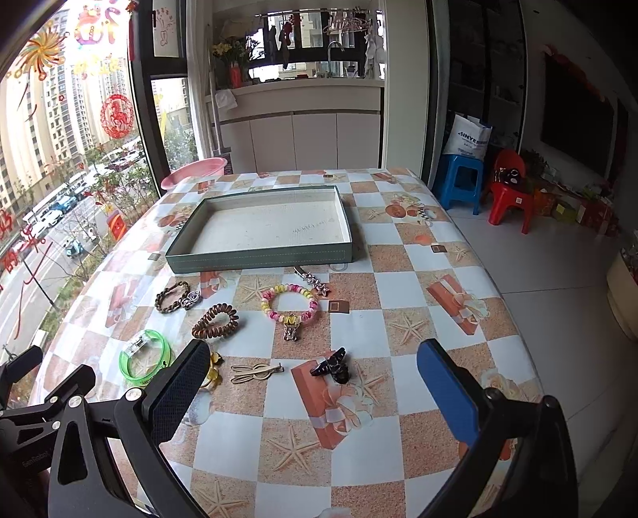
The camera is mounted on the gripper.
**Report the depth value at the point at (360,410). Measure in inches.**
About 8in.

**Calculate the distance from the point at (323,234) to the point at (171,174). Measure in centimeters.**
They're about 126cm apart.

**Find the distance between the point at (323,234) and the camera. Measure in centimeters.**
Approximately 41cm.

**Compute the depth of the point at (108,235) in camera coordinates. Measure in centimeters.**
Estimated at 84cm.

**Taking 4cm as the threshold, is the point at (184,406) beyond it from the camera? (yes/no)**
yes

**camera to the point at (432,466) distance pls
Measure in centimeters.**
15cm.

